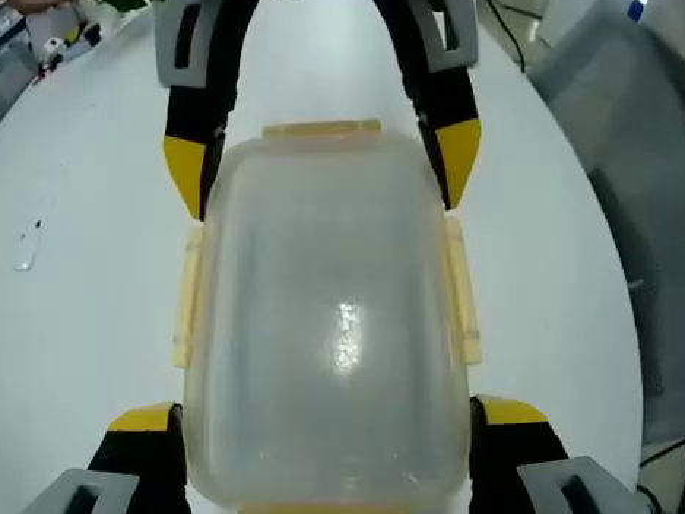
Query: Which is nearest the camera out of the spot at pixel (527,367) and the spot at pixel (268,62)? Reply in plain English.
Result: From the camera's viewpoint, the closer of the spot at pixel (527,367) and the spot at pixel (268,62) is the spot at pixel (527,367).
Query: What is the depth value of the spot at pixel (127,400), in m? Reply in plain English.
Result: In this image, the depth of the spot at pixel (127,400) is roughly 0.158 meters.
Query: Could you estimate how far the spot at pixel (514,393) is from the camera, in m? Reply in plain English.
Result: The photo places the spot at pixel (514,393) at a depth of 0.163 meters.
Query: Relative to the camera, is the spot at pixel (570,409) farther off than the spot at pixel (507,152)?
Result: nope
Query: distance from the spot at pixel (514,393) to the spot at pixel (268,62), in m? Reply in plain English.
Result: The spot at pixel (514,393) and the spot at pixel (268,62) sit about 0.396 meters from each other.
Query: Estimate the camera's range to the spot at pixel (374,170). Give it in m. Reply in plain English.
Result: The distance from the camera to the spot at pixel (374,170) comes out to 0.184 meters.
